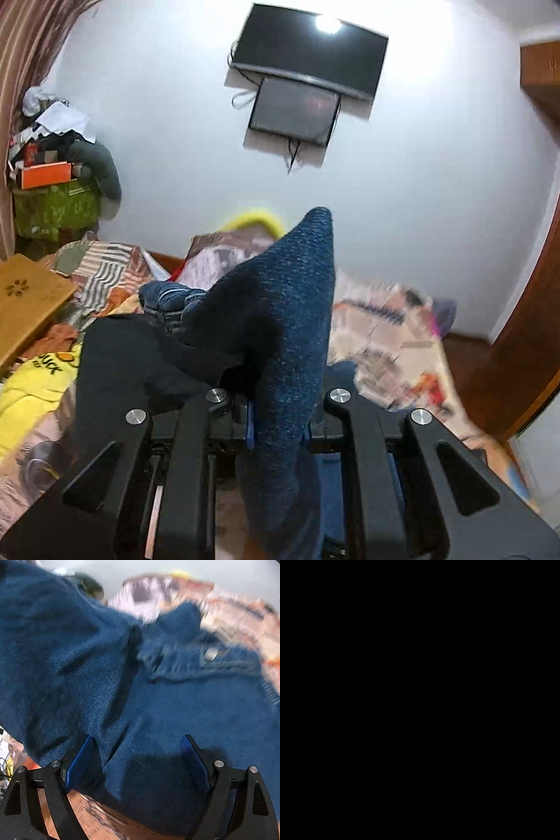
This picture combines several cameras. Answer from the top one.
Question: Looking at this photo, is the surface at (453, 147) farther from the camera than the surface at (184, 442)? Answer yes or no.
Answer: yes

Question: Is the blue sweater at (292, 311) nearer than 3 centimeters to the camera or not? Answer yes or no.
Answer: no

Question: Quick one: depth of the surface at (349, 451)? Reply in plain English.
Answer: That's 5.8 centimeters.

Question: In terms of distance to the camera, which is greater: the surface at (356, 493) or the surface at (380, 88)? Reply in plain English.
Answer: The more distant is the surface at (380, 88).

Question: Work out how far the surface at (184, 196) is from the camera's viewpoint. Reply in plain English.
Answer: Close to 131.4 centimeters.

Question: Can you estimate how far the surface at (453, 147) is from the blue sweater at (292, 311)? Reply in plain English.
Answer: roughly 163.9 centimeters

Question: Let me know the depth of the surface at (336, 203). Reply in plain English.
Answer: Maybe 132.6 centimeters.

